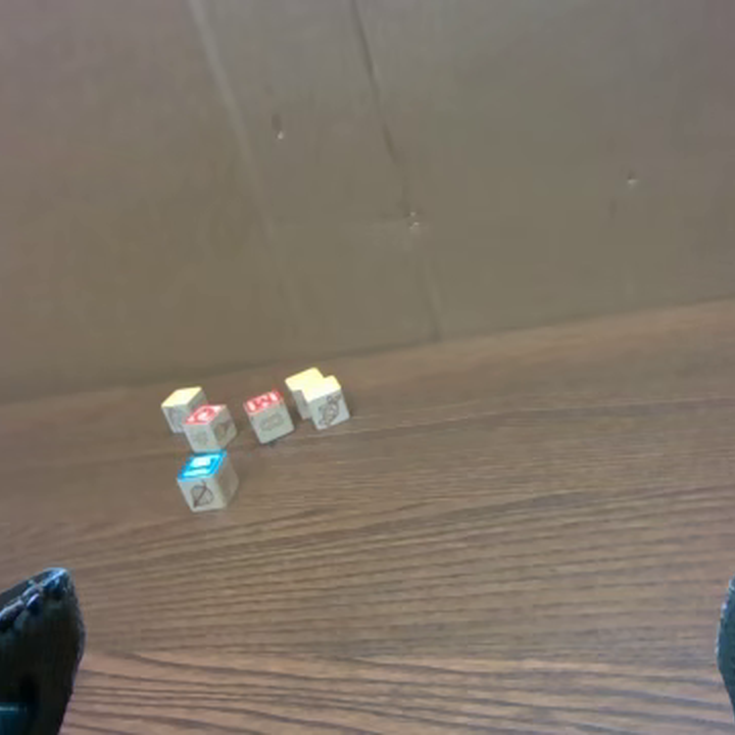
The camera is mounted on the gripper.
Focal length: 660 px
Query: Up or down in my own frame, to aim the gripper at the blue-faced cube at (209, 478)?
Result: down
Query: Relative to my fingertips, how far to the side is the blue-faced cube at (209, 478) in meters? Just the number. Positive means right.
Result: -0.136
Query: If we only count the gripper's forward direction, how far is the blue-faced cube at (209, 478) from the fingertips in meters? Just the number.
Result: 0.324
